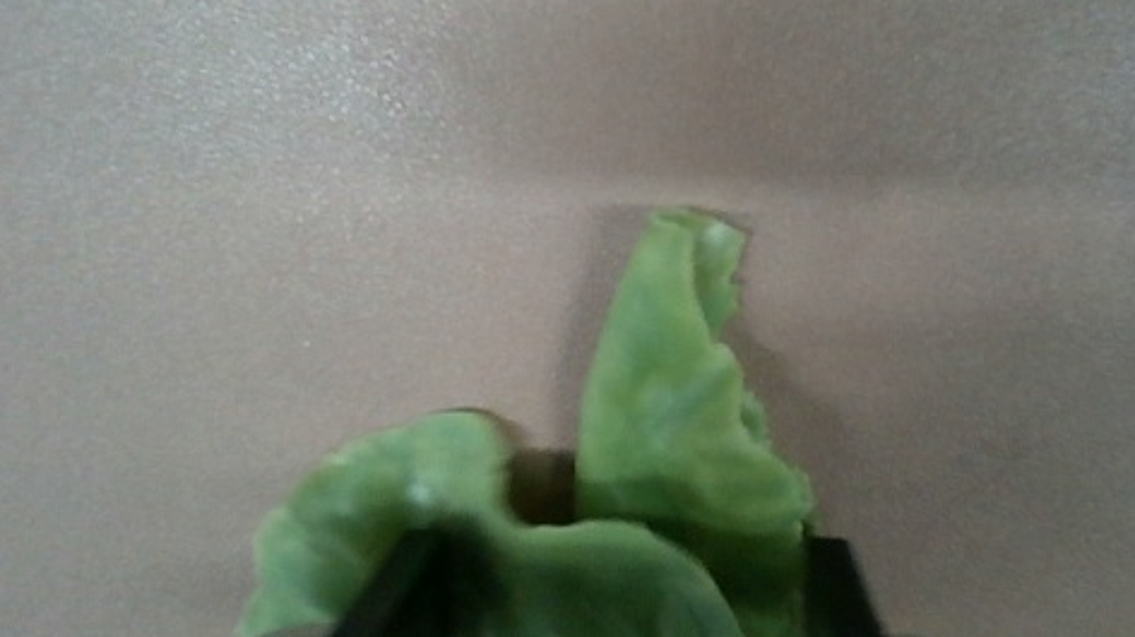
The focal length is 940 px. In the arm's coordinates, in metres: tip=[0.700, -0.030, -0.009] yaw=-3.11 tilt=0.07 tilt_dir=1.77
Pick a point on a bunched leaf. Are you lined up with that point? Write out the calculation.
Bunched leaf: pixel (628, 508)
Where the gripper would land: (624, 605)
Offset right in the image ≈ 0.002 m
Offset up in the image ≈ 0.027 m
Image right, in the arm's axes = (cos(yaw), sin(yaw)) = (cos(-3.11), sin(-3.11)) = (-1.000, -0.032)
Image up, in the arm's axes = (-sin(yaw), cos(yaw)) = (0.032, -1.000)
Move = offset right × image right + offset up × image up = 0.002 × (-1.000, -0.032) + 0.027 × (0.032, -1.000) = (-0.001, -0.027) m
Target = tip + move = (0.700, -0.030) + (-0.001, -0.027) = (0.699, -0.057) m
Length of the move = √((-0.001)² + (-0.027)²) = 0.027 m
Lined up (within 0.02 m)? 0.027 ≥ 0.02, so no
